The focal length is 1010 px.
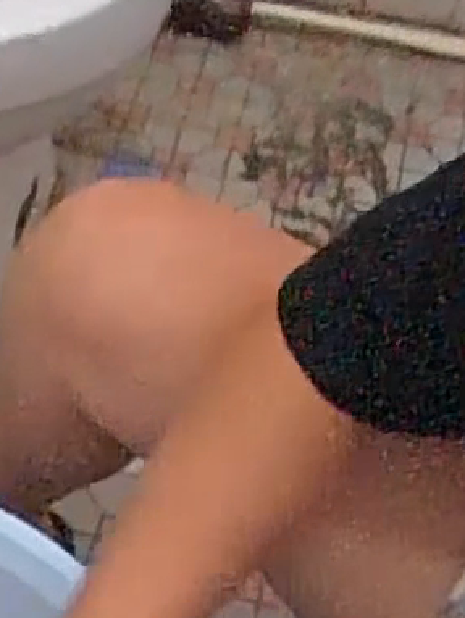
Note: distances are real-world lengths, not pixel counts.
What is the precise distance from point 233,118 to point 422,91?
8.92 inches

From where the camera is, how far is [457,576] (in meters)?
0.487

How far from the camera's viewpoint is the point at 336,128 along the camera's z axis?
114.2cm

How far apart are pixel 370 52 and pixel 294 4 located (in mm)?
114

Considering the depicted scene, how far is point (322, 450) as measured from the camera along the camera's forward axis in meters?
0.411

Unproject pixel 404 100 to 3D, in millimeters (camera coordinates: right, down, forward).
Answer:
(198, -241, 1179)

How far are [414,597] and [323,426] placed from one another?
138mm

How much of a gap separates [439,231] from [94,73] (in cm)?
34.7

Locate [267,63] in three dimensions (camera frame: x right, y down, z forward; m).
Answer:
(0.040, -0.286, 1.177)

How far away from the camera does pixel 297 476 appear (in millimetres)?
410

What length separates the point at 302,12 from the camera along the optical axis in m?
1.236

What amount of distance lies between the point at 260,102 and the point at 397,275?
0.790 meters

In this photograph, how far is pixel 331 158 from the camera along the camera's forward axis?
3.670 ft

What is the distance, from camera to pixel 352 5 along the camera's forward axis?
50.57 inches

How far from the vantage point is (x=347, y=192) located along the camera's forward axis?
1.060 m

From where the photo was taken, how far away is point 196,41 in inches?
46.96

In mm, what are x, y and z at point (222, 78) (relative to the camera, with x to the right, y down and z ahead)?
(-12, -264, 1153)
